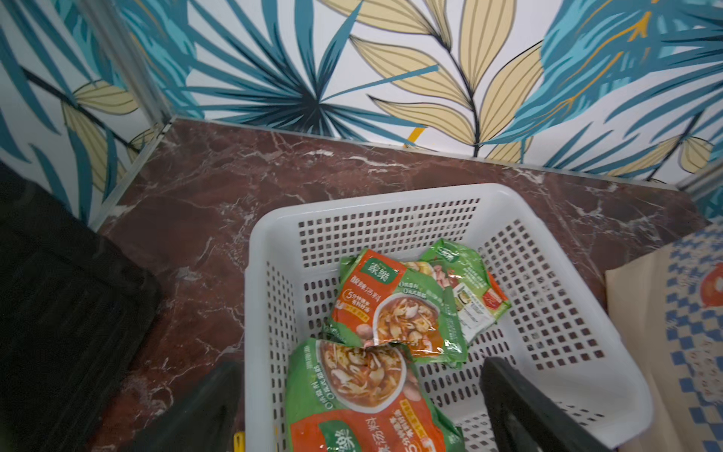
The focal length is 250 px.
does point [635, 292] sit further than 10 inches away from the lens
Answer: yes
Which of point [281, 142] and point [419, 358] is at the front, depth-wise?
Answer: Point [281, 142] and point [419, 358] differ in depth, and the closer of them is point [419, 358].
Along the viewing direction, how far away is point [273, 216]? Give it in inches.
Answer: The distance from the camera to point [273, 216] is 10.9 inches.
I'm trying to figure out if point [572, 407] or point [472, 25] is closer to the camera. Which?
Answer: For point [572, 407] versus point [472, 25], closer to the camera is point [572, 407].
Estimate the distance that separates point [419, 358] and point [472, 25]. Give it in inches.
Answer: Measured in 3D, the distance from point [419, 358] to point [472, 25] is 17.9 inches.
